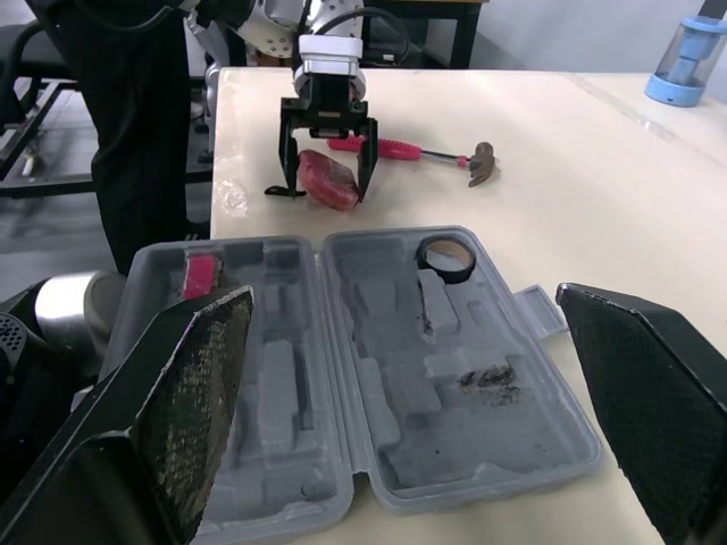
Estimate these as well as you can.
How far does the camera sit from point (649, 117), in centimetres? Close to 62.2 cm.
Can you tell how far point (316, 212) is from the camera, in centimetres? Depth: 39.0 cm.
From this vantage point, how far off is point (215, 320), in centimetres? Looks like 7.8 cm.
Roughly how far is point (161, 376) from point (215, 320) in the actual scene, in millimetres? They're about 19 mm apart.
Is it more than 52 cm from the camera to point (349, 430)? No.
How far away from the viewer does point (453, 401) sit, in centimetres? 25.0 cm.
